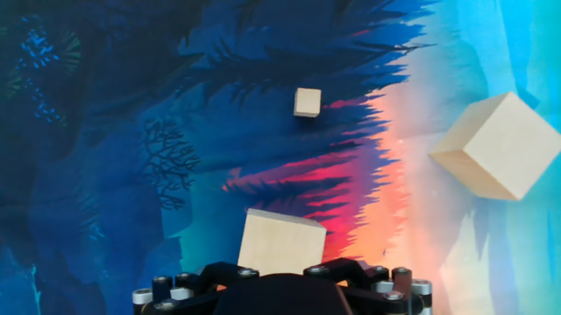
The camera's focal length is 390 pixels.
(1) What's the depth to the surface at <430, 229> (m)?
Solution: 0.351 m, roughly.
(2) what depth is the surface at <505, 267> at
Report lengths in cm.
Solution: It's 35.6 cm away.
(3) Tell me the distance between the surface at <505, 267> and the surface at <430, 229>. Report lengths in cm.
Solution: Estimated: 7.7 cm.
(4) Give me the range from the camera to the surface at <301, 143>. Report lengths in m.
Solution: Estimated at 0.344 m.
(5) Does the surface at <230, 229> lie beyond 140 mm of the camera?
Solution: Yes.
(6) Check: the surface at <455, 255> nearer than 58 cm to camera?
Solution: Yes.
